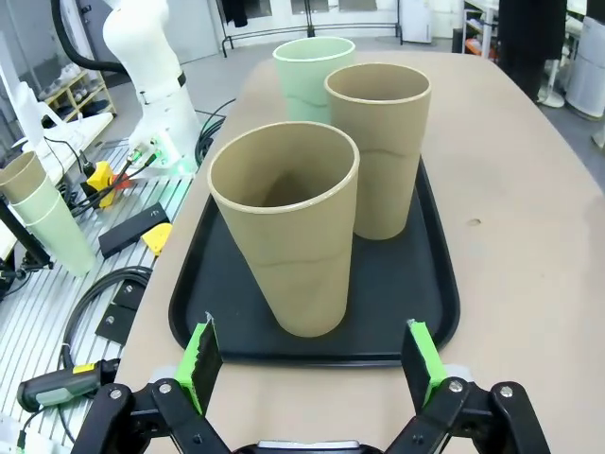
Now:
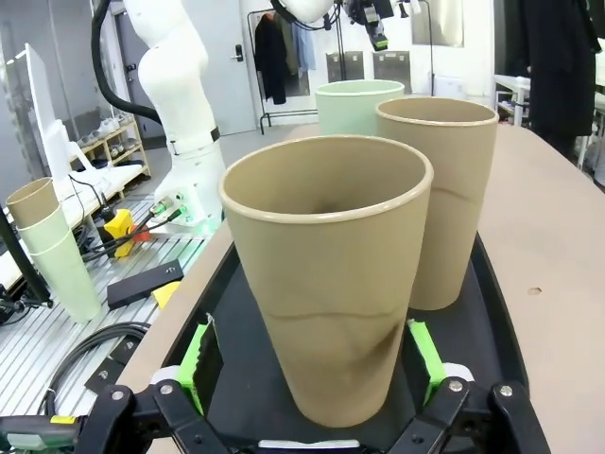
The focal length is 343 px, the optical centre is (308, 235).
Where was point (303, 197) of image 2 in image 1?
[269, 169]
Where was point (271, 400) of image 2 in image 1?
[259, 322]
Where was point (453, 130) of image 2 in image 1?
[388, 107]
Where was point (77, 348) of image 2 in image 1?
[82, 301]
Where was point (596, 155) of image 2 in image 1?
[567, 77]
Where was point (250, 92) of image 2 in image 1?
[210, 18]
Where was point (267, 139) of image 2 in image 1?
[230, 63]
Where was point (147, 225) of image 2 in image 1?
[127, 173]
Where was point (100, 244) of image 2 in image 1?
[85, 198]
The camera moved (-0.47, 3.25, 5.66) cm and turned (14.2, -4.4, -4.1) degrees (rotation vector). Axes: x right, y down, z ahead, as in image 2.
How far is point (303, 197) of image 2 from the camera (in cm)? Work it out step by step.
Match in image 1: (269, 169)
Lens distortion: small
Corrected for the turn = (269, 169) rotated by (-14.2, 4.4, 4.1) degrees = (298, 253)
Disparity in y = 253 - 197 = 56 px
Pixels from centre = 253 - 235 = 18 px
Depth = (focal length * move down - pixels from centre * move ahead) / disparity = (343 * 3.25 - 18 * 5.66) / 56 = (1114.75 - 101.88) / 56 = 1012.87 / 56 = 18.1 cm
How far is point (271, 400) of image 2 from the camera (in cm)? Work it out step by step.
Match in image 1: (259, 322)
Lens distortion: too large to triangulate
Estimated depth ~ 21.5 cm
